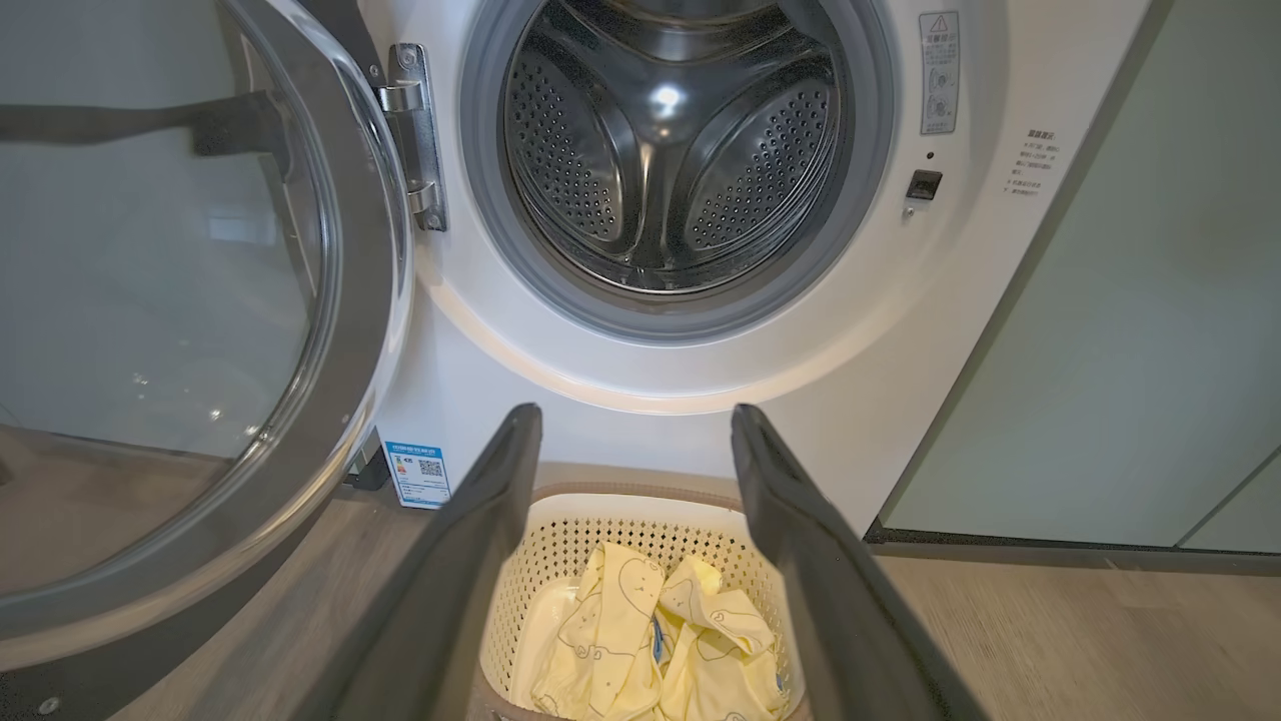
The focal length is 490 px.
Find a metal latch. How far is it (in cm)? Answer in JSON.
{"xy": [406, 91], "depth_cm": 34.7}
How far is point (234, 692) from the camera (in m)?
0.476
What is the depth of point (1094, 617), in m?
0.605
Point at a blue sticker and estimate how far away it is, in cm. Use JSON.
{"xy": [415, 462], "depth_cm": 58.4}
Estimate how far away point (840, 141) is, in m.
0.363
